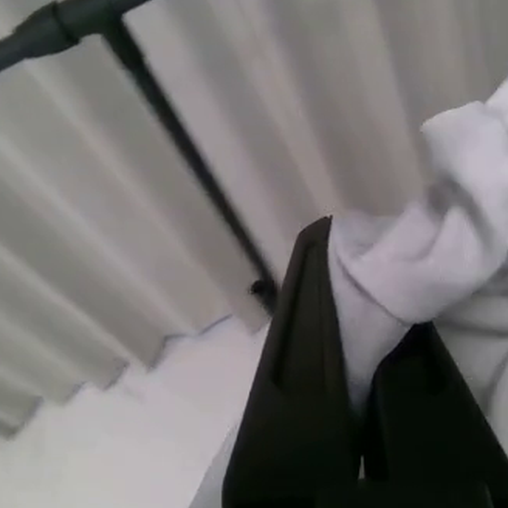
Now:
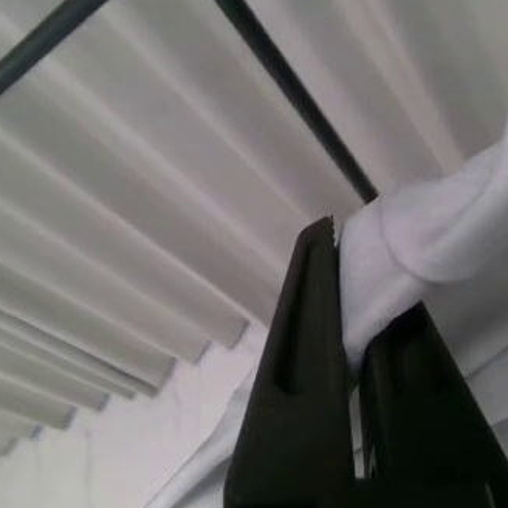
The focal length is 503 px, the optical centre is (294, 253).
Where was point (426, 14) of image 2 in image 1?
[325, 92]
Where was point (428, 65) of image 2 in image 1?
[323, 136]
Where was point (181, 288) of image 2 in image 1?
[57, 324]
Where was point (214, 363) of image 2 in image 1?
[84, 404]
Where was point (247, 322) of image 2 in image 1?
[124, 363]
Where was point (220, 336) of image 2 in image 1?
[94, 377]
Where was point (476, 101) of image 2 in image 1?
[363, 173]
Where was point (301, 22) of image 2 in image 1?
[209, 80]
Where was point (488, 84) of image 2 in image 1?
[375, 159]
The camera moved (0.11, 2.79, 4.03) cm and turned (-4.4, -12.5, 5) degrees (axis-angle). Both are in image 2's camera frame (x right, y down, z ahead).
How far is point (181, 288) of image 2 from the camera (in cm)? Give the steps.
Match in image 1: (57, 324)
Lens distortion: small
With the camera's turn undone = (57, 324) rotated by (4.4, 12.5, -5) degrees = (186, 295)
Parallax in y = 295 − 288 = 7 px, too small to triangulate
Depth ≈ 154.9 cm
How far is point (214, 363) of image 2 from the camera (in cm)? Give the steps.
Match in image 1: (84, 404)
Lens distortion: small
With the camera's turn undone = (84, 404) rotated by (4.4, 12.5, -5) degrees = (218, 367)
Parallax in x = 218 − 214 = 4 px, too small to triangulate
Depth ≈ 172.7 cm
